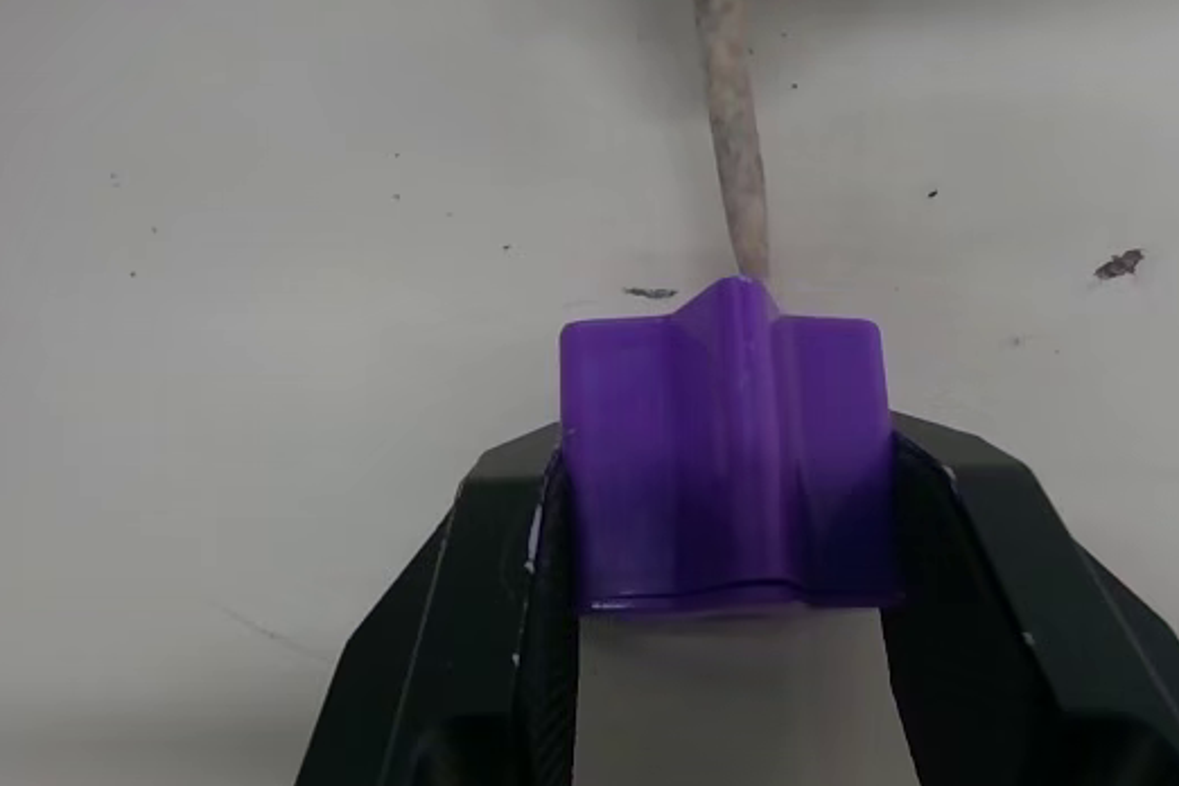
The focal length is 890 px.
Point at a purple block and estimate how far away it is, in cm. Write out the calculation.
Position in the image: (728, 448)
Edges: (720, 281), (735, 608)
Span in the image = √((735 - 720)² + (608 - 281)²) = 327 px
Actual span ≈ 2.9 cm
Depth = focal length × actual span / span in the image = 890 × 2.9 / 327 = 7.9 cm
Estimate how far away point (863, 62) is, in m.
0.119
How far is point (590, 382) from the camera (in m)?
0.085
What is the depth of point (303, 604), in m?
0.095
